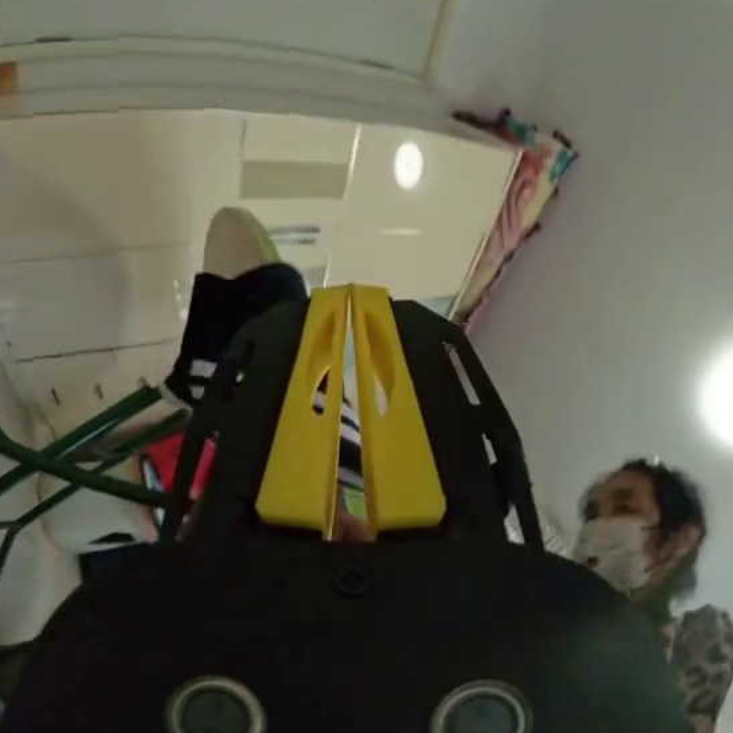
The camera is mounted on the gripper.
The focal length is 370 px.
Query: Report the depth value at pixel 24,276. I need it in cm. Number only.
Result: 107.7
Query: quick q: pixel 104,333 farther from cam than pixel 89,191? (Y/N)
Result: Y
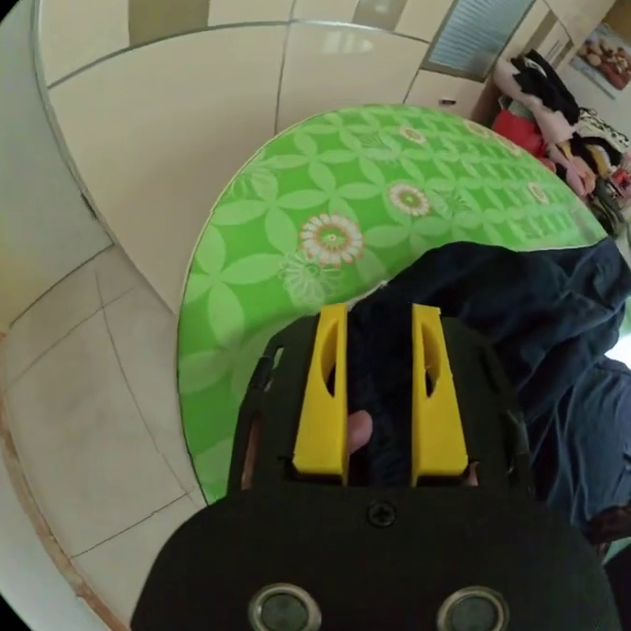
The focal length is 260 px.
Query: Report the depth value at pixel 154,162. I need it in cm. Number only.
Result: 56.1
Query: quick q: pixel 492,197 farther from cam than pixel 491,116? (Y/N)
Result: N
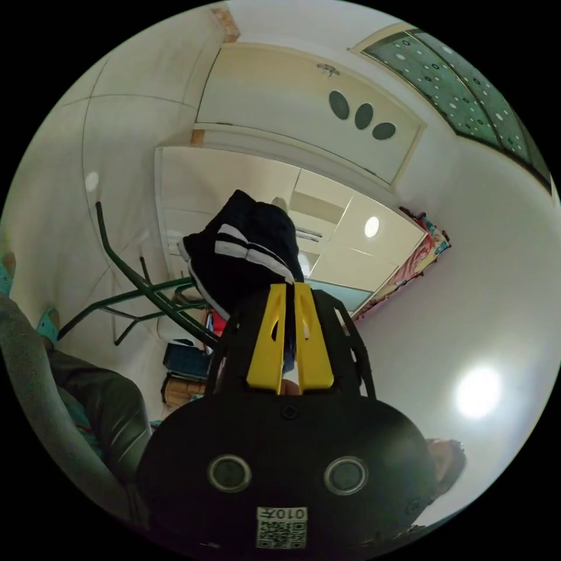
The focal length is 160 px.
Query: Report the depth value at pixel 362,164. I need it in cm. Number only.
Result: 150.7
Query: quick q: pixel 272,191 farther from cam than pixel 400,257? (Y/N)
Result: N
